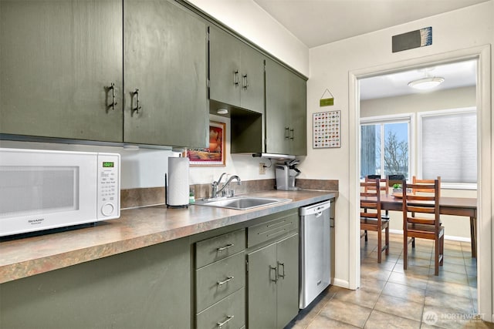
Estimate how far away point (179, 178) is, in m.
1.701
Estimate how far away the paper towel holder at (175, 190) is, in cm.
173.0
